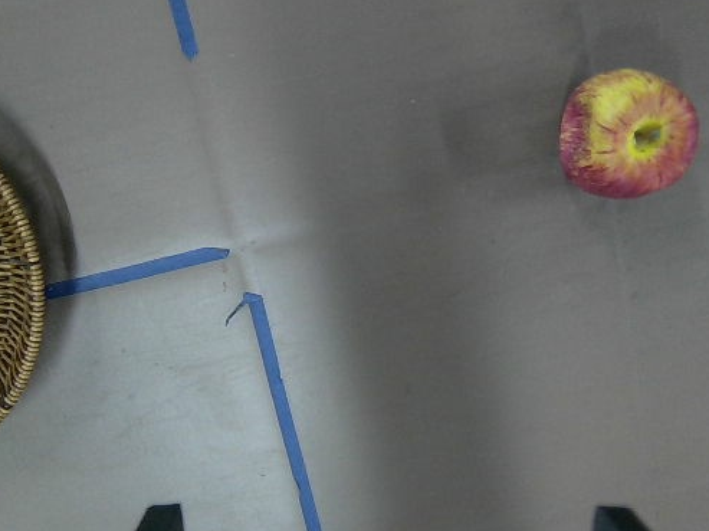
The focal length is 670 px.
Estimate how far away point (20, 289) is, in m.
0.43
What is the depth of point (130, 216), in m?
0.44
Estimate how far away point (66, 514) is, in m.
0.48
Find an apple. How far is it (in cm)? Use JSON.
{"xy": [629, 125], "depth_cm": 35.5}
